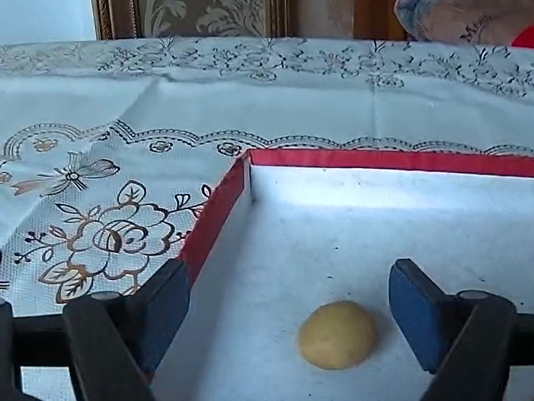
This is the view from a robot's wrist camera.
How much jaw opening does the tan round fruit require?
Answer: 3.1 cm
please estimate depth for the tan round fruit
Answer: 19.2 cm
